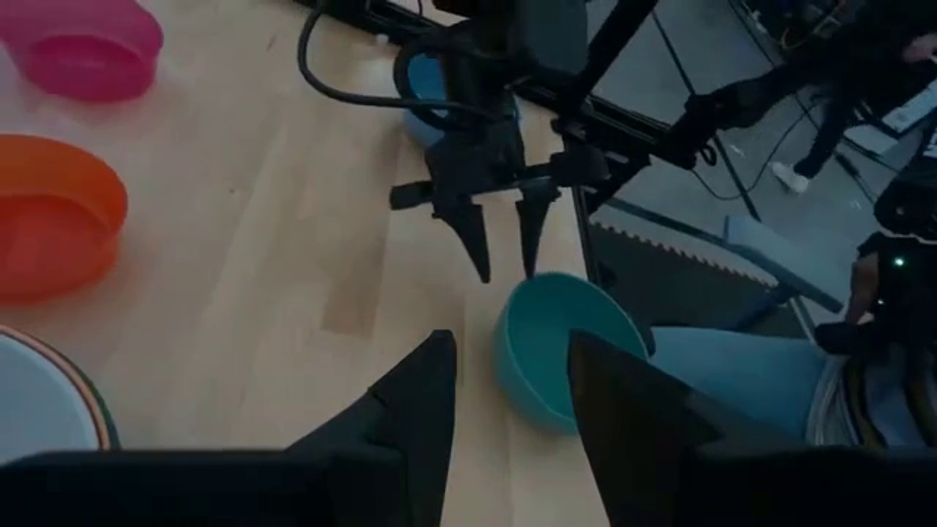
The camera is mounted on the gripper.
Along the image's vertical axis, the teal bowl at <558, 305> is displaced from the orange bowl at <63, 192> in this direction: down.
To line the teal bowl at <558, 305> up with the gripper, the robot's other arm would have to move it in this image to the left.
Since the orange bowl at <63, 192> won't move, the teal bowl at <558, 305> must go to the left in the image to meet it.
